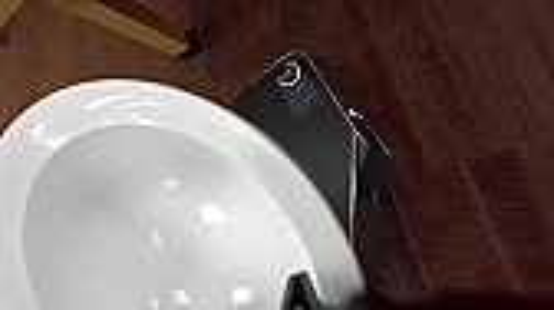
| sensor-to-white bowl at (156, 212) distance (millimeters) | 182 |
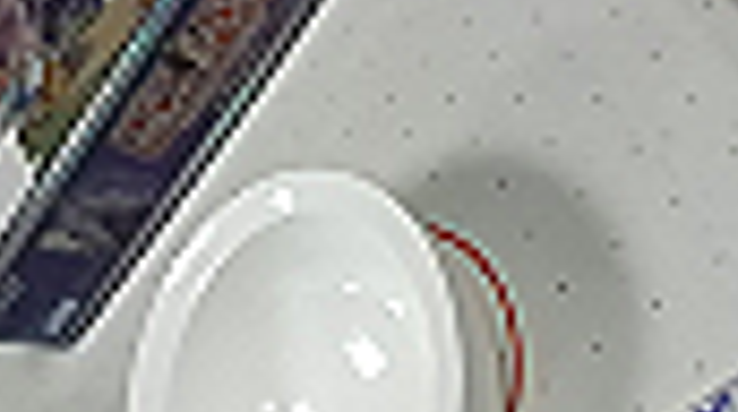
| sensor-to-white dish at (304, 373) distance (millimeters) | 319 |
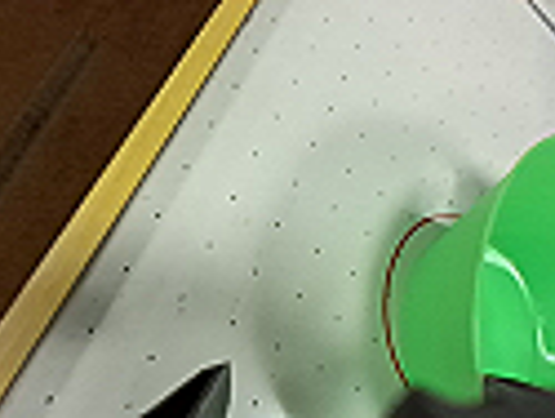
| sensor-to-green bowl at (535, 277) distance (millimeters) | 257 |
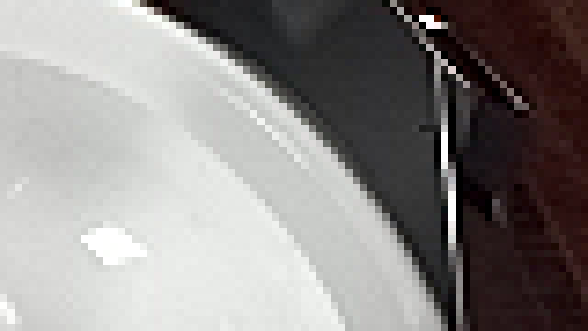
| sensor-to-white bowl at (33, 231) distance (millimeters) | 172 |
